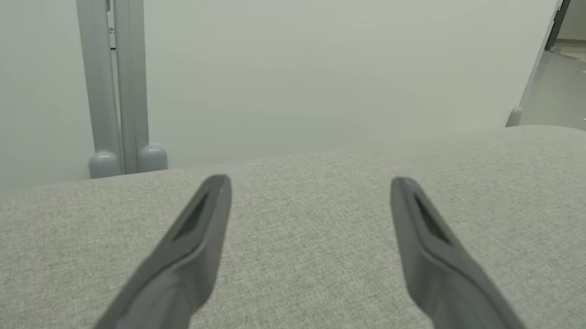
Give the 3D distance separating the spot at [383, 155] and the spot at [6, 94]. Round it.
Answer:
around 46 cm
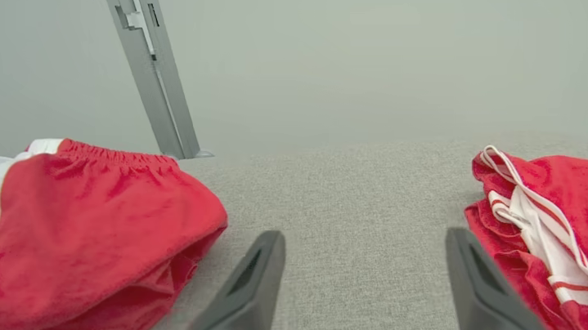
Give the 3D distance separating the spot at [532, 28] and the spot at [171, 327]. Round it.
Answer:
around 78 cm
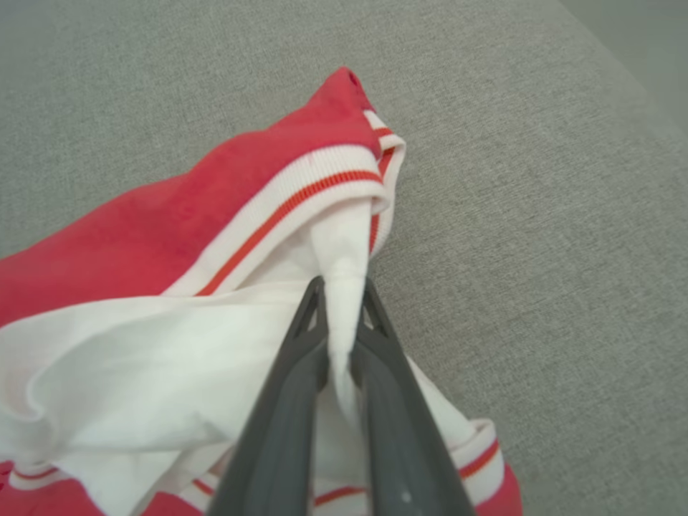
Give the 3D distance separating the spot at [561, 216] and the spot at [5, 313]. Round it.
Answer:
around 25 cm
